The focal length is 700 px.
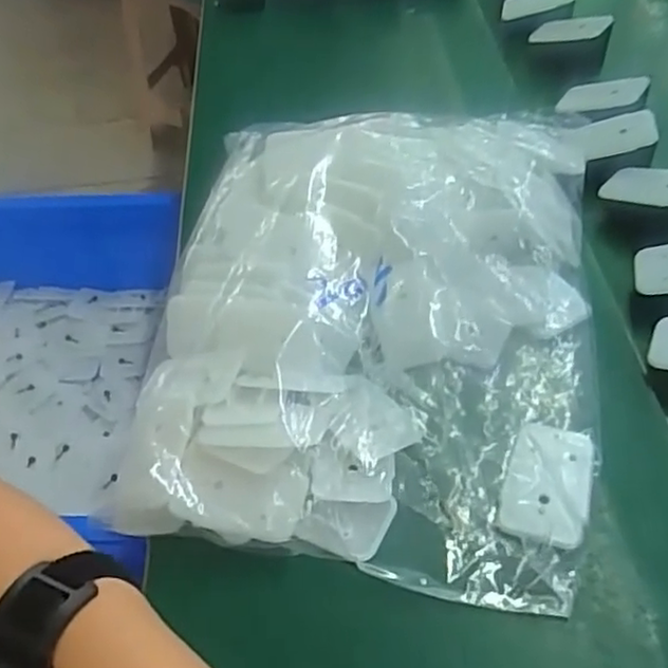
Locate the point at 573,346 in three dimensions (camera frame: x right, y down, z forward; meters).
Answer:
(0.146, 0.007, 0.428)

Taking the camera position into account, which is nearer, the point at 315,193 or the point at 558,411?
the point at 558,411

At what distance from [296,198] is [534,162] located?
6.15 inches

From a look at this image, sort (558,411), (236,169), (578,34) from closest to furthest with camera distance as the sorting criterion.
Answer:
(558,411) < (236,169) < (578,34)

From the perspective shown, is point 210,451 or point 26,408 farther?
point 26,408

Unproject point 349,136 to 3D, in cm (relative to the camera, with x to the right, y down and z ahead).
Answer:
(1.0, -13.3, 47.1)

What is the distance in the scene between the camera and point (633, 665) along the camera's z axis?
1.041 ft

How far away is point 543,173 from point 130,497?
12.98 inches

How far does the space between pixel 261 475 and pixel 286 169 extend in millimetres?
210

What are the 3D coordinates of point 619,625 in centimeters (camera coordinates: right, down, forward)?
(13.4, 13.7, 32.9)

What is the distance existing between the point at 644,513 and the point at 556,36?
43.9 cm

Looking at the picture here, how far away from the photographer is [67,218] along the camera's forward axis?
769 millimetres

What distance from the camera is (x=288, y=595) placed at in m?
0.351

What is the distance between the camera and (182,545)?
379 millimetres

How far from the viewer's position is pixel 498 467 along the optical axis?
0.383 m

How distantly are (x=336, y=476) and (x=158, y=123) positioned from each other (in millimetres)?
1555

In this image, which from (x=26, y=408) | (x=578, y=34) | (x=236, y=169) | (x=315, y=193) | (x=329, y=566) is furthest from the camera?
(x=26, y=408)

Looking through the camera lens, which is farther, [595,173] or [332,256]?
[595,173]

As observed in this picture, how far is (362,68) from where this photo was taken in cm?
76.8

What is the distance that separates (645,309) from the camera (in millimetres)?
441

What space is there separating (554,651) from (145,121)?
169.2 centimetres

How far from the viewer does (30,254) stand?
81.6 centimetres

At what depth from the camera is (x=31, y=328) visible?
2.549 feet
